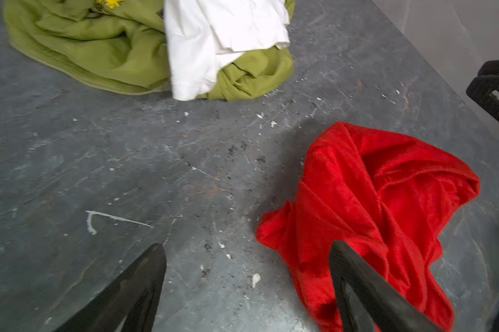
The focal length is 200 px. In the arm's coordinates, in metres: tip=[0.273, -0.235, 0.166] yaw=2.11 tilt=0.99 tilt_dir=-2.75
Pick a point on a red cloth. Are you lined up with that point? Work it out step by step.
Red cloth: pixel (383, 189)
Going straight down, the gripper lands at: (215, 262)
Offset right in the image ≈ 0.159 m
Offset up in the image ≈ 0.061 m
Image right, in the arm's axes = (cos(yaw), sin(yaw)) = (cos(2.11), sin(2.11)) = (-0.513, 0.858)
Image up, in the arm's axes = (-sin(yaw), cos(yaw)) = (-0.858, -0.513)
Move = offset right × image right + offset up × image up = 0.159 × (-0.513, 0.858) + 0.061 × (-0.858, -0.513) = (-0.134, 0.105) m
Target = tip + move = (0.273, -0.235) + (-0.134, 0.105) = (0.139, -0.130) m
Distance to move = √((-0.134)² + 0.105²) = 0.170 m
Lined up (within 0.02 m)? 0.170 ≥ 0.02, so no
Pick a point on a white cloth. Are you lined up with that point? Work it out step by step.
White cloth: pixel (225, 14)
Going straight down, the gripper lands at: (215, 262)
Offset right in the image ≈ -0.017 m (measured parallel to the ground, though from here the point appears right of the landing spot)
Offset up in the image ≈ 0.233 m
Image right, in the arm's axes = (cos(yaw), sin(yaw)) = (cos(2.11), sin(2.11)) = (-0.513, 0.858)
Image up, in the arm's axes = (-sin(yaw), cos(yaw)) = (-0.858, -0.513)
Move = offset right × image right + offset up × image up = -0.017 × (-0.513, 0.858) + 0.233 × (-0.858, -0.513) = (-0.191, -0.134) m
Target = tip + move = (0.273, -0.235) + (-0.191, -0.134) = (0.082, -0.369) m
Distance to move = √((-0.191)² + (-0.134)²) = 0.233 m
Lined up (within 0.02 m)? 0.233 ≥ 0.02, so no
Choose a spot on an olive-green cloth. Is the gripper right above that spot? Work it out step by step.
Olive-green cloth: pixel (90, 30)
Going straight down, the gripper lands at: (215, 262)
Offset right in the image ≈ -0.191 m
Offset up in the image ≈ 0.257 m
Image right, in the arm's axes = (cos(yaw), sin(yaw)) = (cos(2.11), sin(2.11)) = (-0.513, 0.858)
Image up, in the arm's axes = (-sin(yaw), cos(yaw)) = (-0.858, -0.513)
Move = offset right × image right + offset up × image up = -0.191 × (-0.513, 0.858) + 0.257 × (-0.858, -0.513) = (-0.123, -0.296) m
Target = tip + move = (0.273, -0.235) + (-0.123, -0.296) = (0.150, -0.531) m
Distance to move = √((-0.123)² + (-0.296)²) = 0.321 m
Lined up (within 0.02 m)? 0.321 ≥ 0.02, so no
